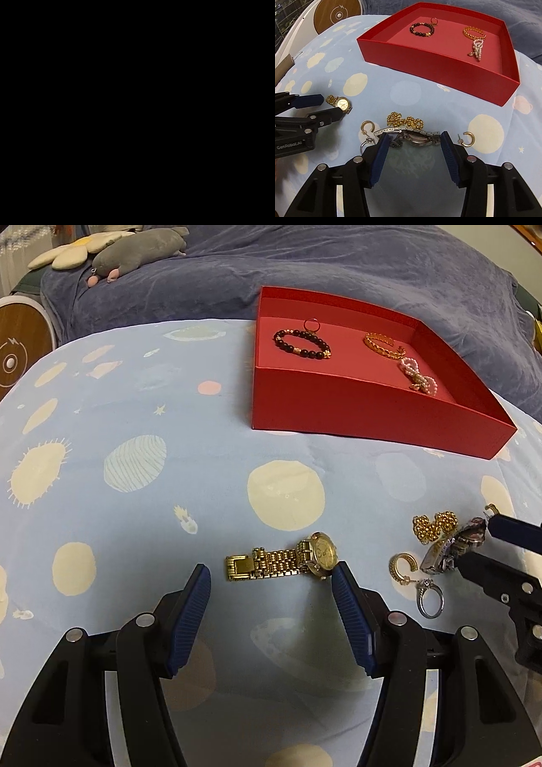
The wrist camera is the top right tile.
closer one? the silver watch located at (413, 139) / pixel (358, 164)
pixel (358, 164)
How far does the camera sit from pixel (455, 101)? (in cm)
roughly 15.7 centimetres
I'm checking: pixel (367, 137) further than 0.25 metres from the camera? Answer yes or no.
no
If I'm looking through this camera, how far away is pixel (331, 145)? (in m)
roughly 0.143 metres
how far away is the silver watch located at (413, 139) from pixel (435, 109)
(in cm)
roughly 4.8 centimetres
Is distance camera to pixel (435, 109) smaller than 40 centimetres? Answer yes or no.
yes
